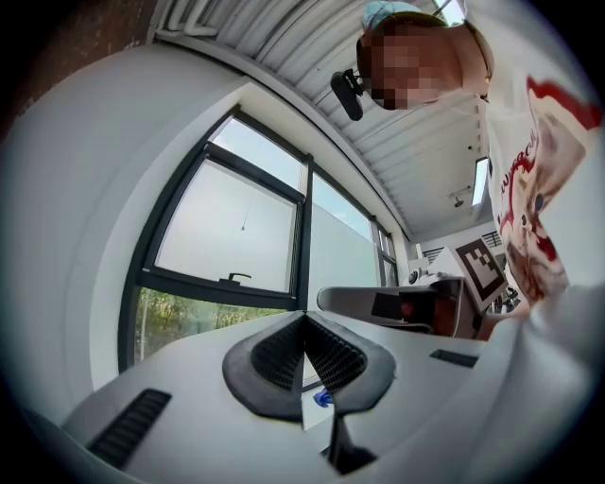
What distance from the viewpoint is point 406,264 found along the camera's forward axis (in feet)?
8.590

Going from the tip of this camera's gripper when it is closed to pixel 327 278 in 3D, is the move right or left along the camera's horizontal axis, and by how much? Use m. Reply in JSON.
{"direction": "right", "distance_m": 0.207}

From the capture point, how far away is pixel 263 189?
1053 millimetres

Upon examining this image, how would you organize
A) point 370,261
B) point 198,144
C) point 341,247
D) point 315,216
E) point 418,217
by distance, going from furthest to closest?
1. point 418,217
2. point 370,261
3. point 341,247
4. point 315,216
5. point 198,144

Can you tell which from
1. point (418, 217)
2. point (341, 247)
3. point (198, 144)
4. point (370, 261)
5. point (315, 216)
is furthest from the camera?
point (418, 217)

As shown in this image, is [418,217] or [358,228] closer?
[358,228]

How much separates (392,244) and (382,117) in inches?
101.79

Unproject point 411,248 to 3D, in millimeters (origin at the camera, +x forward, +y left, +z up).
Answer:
(3744, -3292, -240)

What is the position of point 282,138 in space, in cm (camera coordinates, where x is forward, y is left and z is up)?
(136.4, 24.1, 112.6)

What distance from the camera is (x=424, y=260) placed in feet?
7.619

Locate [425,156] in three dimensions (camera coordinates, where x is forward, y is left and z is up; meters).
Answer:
(1.585, -1.862, 1.286)

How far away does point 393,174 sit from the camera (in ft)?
6.630

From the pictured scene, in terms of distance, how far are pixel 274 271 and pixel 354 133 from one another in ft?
6.225

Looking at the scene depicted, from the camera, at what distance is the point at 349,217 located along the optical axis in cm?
195.7

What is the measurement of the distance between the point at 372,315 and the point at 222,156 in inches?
44.68

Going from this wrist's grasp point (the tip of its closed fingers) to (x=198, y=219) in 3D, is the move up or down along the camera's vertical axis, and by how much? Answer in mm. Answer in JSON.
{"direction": "up", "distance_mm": 170}

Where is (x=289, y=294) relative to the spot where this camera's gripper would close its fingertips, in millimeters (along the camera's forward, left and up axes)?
(790, 102, -305)

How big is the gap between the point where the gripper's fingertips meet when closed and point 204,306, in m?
0.794

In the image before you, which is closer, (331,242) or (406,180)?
(331,242)

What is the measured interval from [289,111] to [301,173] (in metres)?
0.648

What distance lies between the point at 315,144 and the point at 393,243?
275.9cm

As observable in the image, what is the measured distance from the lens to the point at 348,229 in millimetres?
1816

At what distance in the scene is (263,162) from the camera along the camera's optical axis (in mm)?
1158

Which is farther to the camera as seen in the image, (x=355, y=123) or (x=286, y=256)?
(x=355, y=123)

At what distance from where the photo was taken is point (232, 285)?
2.252 feet

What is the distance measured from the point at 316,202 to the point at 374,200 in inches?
51.11

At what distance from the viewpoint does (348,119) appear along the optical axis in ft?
4.486
